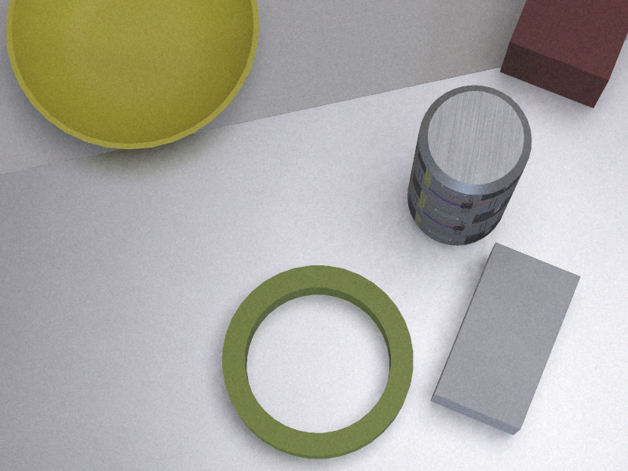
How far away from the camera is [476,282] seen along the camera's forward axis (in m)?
0.938

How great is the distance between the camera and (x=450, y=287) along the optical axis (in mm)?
938

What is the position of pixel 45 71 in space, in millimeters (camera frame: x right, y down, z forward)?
(-145, -89, 947)

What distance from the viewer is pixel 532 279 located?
90.1 cm

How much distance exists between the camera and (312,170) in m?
0.951

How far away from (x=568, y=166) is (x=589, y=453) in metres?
0.155

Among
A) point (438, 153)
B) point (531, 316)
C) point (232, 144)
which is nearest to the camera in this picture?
point (438, 153)

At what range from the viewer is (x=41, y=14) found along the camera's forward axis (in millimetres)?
952

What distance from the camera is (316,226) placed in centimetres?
94.5

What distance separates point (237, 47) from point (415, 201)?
133mm

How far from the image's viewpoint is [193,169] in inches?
37.48

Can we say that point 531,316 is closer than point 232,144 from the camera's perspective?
Yes

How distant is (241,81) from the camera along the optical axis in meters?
0.926

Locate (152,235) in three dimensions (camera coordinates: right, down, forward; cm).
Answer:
(-8.7, 0.0, 94.5)

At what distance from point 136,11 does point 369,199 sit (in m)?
0.166

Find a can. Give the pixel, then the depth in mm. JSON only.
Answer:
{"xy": [467, 163], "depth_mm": 813}

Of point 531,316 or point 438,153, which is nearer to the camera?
point 438,153

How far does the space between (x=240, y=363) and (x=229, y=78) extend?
0.154m
